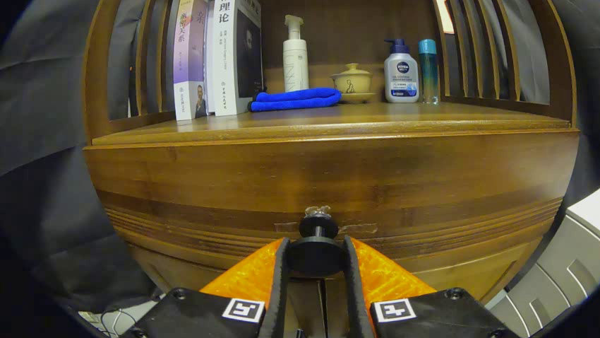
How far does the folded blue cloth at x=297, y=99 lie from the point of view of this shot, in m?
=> 0.329m
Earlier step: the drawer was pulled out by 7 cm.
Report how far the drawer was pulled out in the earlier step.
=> 7 cm
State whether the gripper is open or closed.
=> The gripper is partly open, with its fingers on either side of a dark round knob.
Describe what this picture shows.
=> A gripper with orange fingers reaches a dark round knob on the front of a wooden cabinet, with books, bottles, a blue cloth and a lidded cup on the shelf above.
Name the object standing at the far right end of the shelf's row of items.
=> It is a slim blue-green bottle with a blue cap.
